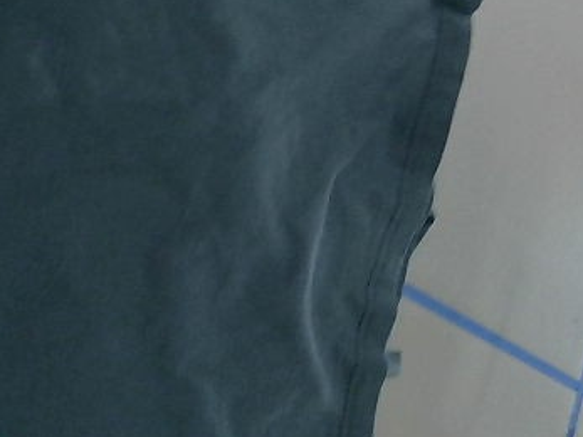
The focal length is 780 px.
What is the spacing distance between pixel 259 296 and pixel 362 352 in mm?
92

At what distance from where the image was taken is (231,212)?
442 millimetres

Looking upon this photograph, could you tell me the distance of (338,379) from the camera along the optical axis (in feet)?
1.618

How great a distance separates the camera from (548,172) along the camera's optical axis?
65.9cm

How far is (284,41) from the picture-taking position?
46.5 centimetres

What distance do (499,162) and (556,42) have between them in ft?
0.420

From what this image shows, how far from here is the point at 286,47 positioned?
18.31 inches

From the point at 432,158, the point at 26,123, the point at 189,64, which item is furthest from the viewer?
the point at 432,158

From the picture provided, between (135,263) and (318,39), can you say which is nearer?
(135,263)

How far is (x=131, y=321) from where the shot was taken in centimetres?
40.0

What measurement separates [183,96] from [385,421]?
26.4cm

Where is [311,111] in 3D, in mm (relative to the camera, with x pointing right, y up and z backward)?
(12, 65, -481)

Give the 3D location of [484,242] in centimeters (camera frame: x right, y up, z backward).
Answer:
(14.6, -1.9, -60.3)

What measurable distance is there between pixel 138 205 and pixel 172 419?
117 millimetres

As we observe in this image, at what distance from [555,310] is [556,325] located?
0.013 meters

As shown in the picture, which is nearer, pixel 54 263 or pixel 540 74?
pixel 54 263

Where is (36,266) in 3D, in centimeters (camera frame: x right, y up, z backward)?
(-12.2, -2.3, -36.7)

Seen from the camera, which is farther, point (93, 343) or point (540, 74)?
point (540, 74)

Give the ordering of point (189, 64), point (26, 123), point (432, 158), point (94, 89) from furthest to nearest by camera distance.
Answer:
point (432, 158), point (189, 64), point (94, 89), point (26, 123)

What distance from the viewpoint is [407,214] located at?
1.748 feet

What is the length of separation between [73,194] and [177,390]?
0.394ft

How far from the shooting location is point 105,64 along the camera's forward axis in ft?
1.273

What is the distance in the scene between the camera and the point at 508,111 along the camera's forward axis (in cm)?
62.2
